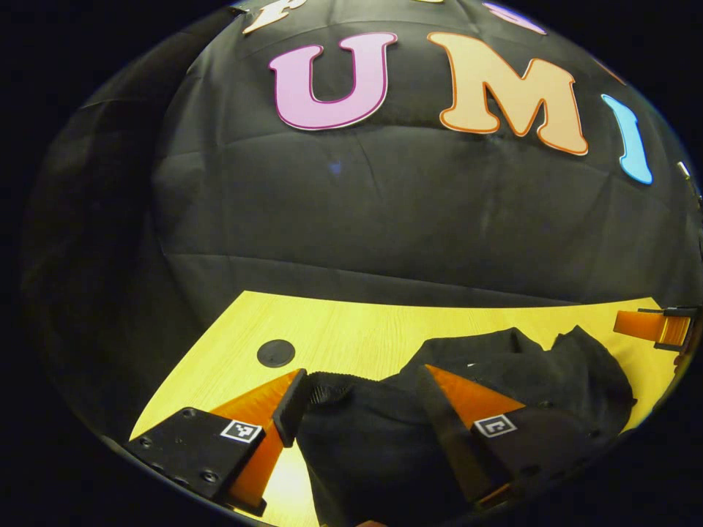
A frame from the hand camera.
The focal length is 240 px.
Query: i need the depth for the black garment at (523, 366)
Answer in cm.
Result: 18.2 cm
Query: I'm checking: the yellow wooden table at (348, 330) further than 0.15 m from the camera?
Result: Yes
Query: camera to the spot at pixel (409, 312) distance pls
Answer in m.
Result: 0.331 m
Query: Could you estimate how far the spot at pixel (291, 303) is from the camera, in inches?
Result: 13.8 in
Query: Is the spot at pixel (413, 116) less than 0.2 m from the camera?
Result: No
